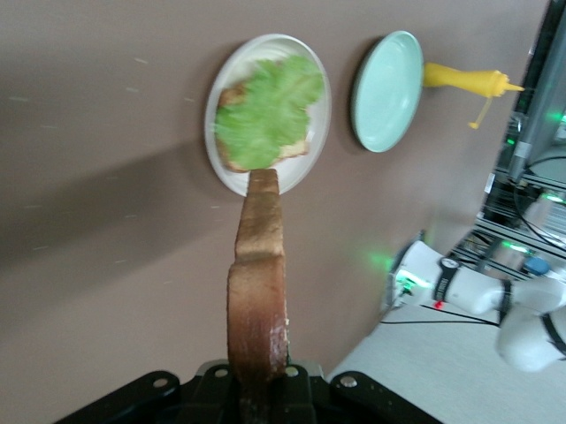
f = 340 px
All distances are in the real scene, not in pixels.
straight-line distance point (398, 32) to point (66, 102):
50 cm.
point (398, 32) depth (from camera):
56 cm.
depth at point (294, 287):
65 cm.
